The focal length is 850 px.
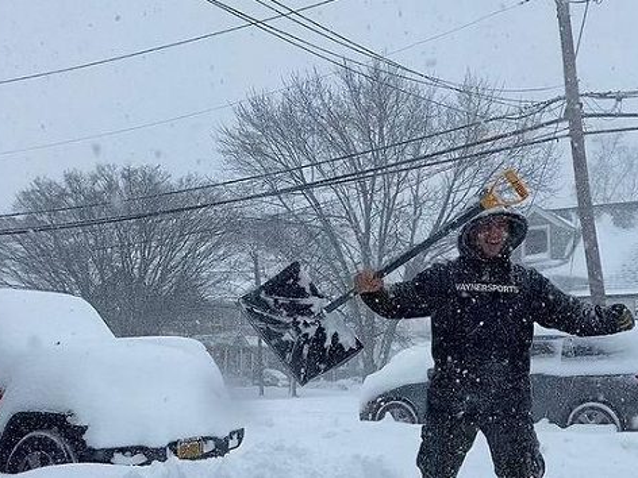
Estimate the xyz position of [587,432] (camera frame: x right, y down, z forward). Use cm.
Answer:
(274, 198, 887)

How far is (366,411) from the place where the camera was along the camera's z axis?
33.8 feet

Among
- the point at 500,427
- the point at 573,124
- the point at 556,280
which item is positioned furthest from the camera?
the point at 556,280

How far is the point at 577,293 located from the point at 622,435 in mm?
19576

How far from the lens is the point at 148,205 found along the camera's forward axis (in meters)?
28.7

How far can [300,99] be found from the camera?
24.0 m

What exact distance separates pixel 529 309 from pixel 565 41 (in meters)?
12.6

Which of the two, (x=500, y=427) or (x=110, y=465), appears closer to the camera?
(x=500, y=427)

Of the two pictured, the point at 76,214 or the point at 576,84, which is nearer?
the point at 576,84

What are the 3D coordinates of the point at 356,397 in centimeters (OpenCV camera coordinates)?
(94, 404, 2182)

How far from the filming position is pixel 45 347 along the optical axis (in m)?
5.92

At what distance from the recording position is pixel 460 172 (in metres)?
23.5

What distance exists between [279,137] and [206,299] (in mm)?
8394

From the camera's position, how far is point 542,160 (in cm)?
2390

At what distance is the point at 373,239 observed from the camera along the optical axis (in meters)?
24.2

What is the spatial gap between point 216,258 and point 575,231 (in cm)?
1204

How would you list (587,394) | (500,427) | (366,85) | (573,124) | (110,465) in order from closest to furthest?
(500,427) < (110,465) < (587,394) < (573,124) < (366,85)

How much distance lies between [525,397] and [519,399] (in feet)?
0.12

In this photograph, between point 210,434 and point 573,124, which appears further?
point 573,124

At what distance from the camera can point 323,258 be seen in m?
24.3

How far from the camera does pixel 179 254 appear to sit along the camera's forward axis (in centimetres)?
2915

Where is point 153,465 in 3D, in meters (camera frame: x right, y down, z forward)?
(-0.95, 1.30, 4.89)

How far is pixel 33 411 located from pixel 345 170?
18012 mm
